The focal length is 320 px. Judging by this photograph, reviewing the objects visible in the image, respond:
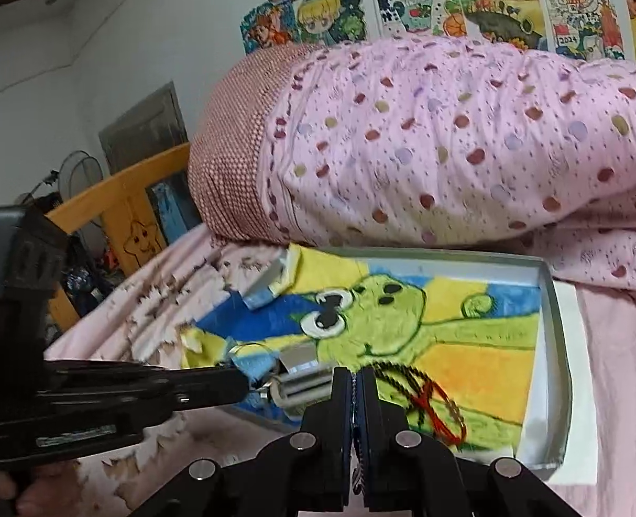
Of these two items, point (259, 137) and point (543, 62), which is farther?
point (259, 137)

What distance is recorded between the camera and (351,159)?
14.62 inches

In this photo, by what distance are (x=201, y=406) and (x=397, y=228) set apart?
0.30m

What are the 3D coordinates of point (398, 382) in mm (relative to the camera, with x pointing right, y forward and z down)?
(70, 261, 108)

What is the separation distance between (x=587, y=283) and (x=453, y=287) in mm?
169

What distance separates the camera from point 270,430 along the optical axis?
0.821ft

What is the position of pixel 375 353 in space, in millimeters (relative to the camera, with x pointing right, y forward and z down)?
(56, 300, 92)

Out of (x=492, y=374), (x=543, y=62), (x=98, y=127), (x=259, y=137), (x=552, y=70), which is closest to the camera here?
(x=492, y=374)

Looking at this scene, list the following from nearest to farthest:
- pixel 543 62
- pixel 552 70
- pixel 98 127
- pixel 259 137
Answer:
pixel 552 70, pixel 543 62, pixel 259 137, pixel 98 127

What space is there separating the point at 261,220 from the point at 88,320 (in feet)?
1.12

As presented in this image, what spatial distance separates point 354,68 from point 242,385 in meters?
0.46

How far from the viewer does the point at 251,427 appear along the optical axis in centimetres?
25.7

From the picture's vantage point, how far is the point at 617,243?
0.25 meters

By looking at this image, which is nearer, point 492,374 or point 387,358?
point 492,374

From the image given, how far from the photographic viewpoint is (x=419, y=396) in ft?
0.77

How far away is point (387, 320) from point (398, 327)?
0.02 meters

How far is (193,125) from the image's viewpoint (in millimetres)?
1365

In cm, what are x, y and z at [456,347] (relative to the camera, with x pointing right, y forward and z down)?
(13.0, 27.6, 8.2)

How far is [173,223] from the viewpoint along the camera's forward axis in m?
1.73

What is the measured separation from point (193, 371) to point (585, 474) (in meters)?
0.27

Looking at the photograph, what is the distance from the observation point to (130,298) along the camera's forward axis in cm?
47.8

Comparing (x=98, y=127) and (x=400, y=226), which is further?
(x=98, y=127)

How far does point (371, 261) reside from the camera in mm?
413
